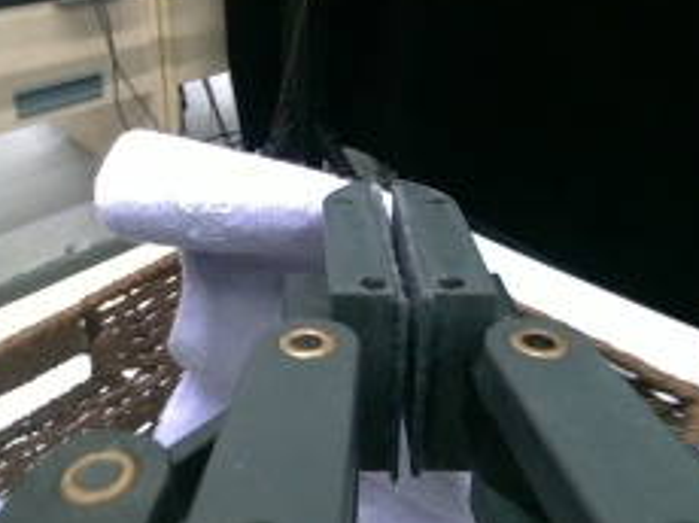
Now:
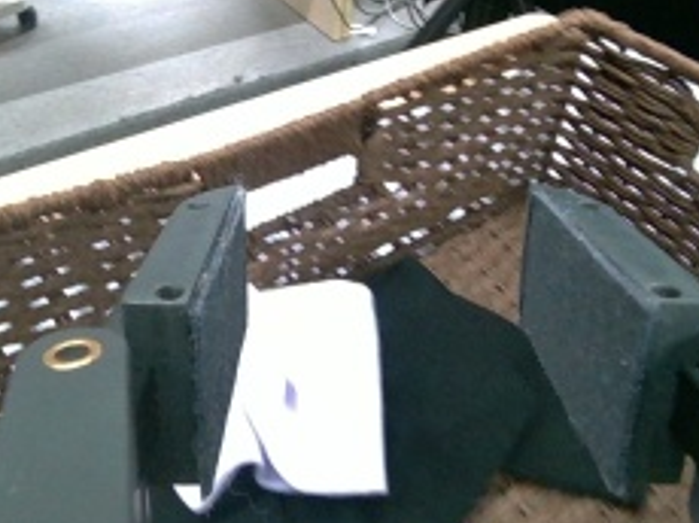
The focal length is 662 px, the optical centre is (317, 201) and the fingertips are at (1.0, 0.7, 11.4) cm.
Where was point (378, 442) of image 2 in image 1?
out of view
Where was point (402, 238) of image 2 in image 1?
[159, 414]
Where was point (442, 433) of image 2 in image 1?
out of view
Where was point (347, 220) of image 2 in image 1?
[90, 411]
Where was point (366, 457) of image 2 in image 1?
out of view
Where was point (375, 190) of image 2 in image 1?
[114, 379]
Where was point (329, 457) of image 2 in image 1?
out of view
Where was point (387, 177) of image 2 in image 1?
[124, 366]
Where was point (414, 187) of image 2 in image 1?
[155, 368]
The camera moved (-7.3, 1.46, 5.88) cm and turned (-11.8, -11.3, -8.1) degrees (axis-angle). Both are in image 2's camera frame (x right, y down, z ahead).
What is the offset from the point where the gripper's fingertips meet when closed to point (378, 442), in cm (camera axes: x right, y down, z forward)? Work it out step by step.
Same point in image 1: out of view, so can't triangulate
Depth by eye ≈ 25.3 cm
Right of the camera = (x − centre x) × depth / focal length = (378 − 317) × 25.3 / 662 = 2.3 cm
Down from the camera = (y − centre y) × depth / focal length = (442 − 201) × 25.3 / 662 = 9.2 cm
Offset = (right, down, depth) − fingertips = (2.3, 9.2, 25.3) − (1.0, 0.7, 11.4) = (1.3, 8.5, 13.9) cm
Would the fingertips close on that exact spot? no
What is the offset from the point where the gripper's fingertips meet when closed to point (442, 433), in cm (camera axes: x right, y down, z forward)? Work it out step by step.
Same point in image 1: out of view, so can't triangulate
Depth by eye ≈ 26.6 cm
Right of the camera = (x − centre x) × depth / focal length = (442 − 317) × 26.6 / 662 = 5.0 cm
Down from the camera = (y − centre y) × depth / focal length = (433 − 201) × 26.6 / 662 = 9.3 cm
Offset = (right, down, depth) − fingertips = (5.0, 9.3, 26.6) − (1.0, 0.7, 11.4) = (4.0, 8.6, 15.2) cm
Would the fingertips close on that exact spot? no
